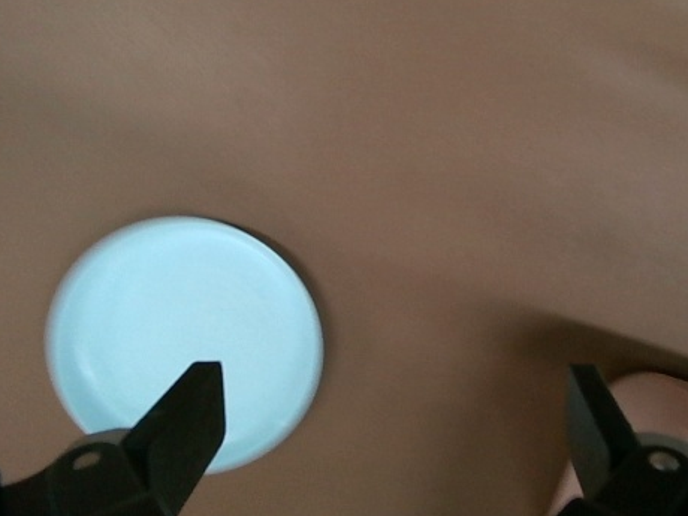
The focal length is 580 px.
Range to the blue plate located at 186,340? 42.2 cm.
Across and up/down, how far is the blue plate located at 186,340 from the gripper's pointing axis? Left: 16.9 cm / down: 8.0 cm.
